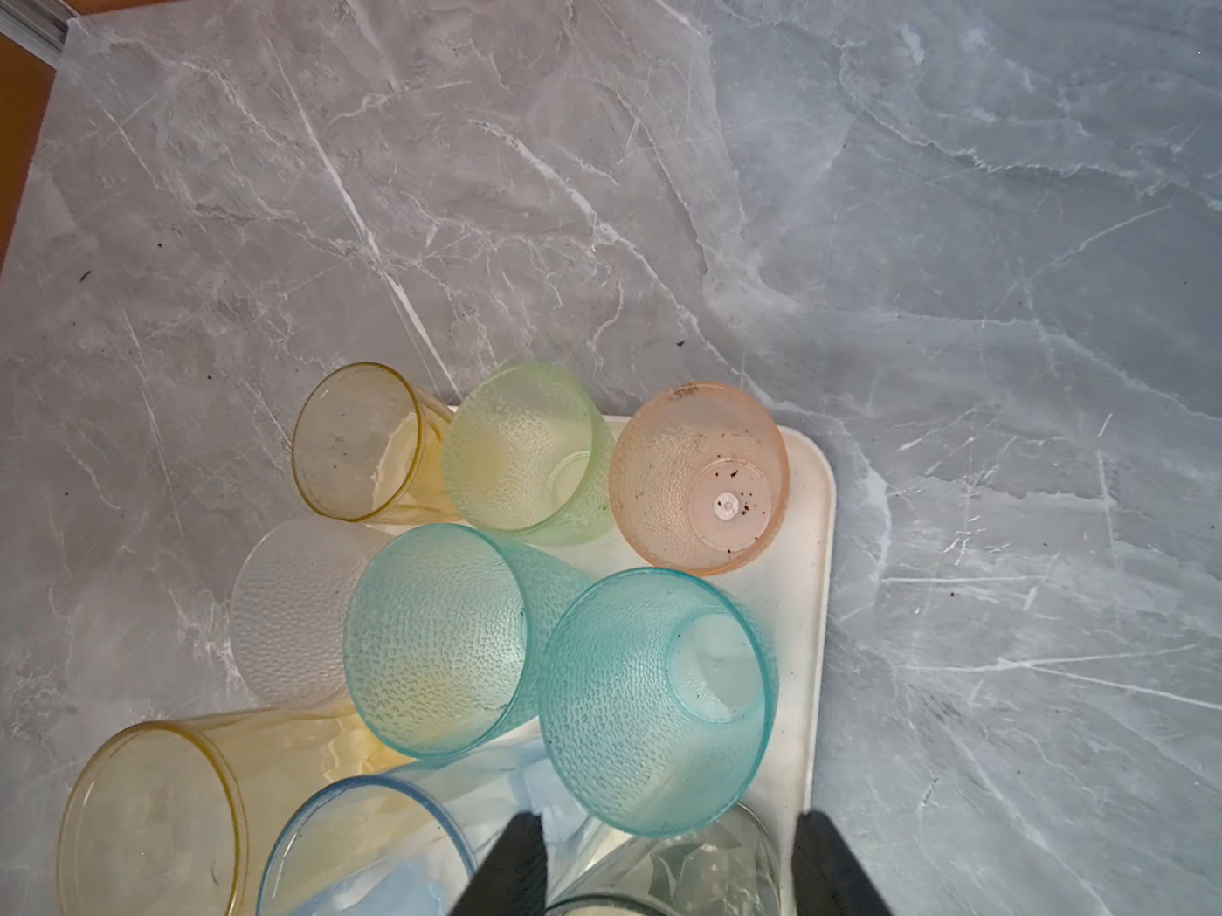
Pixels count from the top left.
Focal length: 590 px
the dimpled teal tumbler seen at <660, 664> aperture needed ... 7.7 cm
